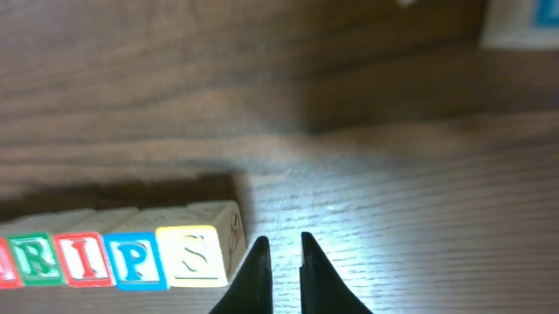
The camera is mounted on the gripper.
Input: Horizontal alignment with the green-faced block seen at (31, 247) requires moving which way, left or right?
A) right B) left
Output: B)
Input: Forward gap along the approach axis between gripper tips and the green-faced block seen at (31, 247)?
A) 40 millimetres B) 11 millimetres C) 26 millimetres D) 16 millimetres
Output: A)
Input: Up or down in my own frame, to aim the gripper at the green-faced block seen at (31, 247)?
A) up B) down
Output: B)
